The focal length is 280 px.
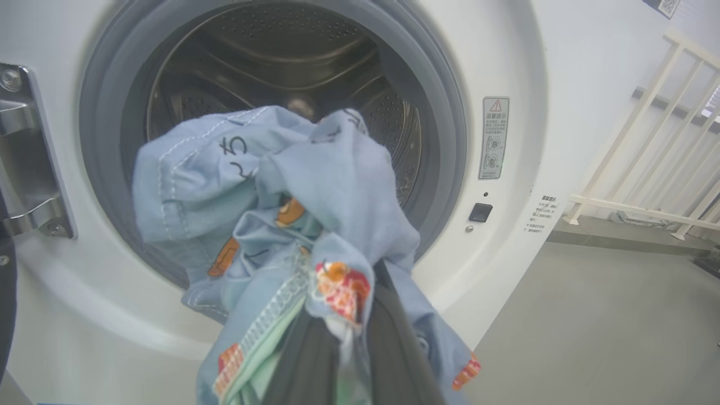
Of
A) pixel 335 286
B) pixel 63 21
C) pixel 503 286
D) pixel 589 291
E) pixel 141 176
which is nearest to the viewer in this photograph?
pixel 335 286

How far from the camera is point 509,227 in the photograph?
30.8 centimetres

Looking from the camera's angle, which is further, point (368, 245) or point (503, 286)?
point (503, 286)

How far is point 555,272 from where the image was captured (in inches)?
45.18

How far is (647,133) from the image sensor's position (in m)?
1.270

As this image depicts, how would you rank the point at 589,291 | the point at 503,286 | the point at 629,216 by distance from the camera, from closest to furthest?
the point at 503,286
the point at 589,291
the point at 629,216

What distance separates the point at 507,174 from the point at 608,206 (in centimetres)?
173.7

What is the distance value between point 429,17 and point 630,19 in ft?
0.562

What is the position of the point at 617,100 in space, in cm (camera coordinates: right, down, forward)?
(24.1, -11.1, 24.6)

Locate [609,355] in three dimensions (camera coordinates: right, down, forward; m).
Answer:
(0.739, 0.408, 0.783)

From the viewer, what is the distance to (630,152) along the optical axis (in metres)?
1.326

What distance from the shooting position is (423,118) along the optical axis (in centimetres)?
26.1

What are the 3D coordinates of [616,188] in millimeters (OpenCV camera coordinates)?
(1389, -161, 1441)

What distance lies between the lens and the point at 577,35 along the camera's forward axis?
0.686ft

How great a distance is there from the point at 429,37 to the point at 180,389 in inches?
18.48

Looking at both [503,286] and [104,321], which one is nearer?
[104,321]

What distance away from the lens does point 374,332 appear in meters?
0.066

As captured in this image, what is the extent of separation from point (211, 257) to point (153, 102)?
221mm

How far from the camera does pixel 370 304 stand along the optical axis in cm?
7.1

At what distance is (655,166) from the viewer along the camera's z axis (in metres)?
1.380

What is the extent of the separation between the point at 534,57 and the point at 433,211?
0.159 metres

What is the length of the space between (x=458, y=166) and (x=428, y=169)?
3.1 centimetres

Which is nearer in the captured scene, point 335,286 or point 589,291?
point 335,286
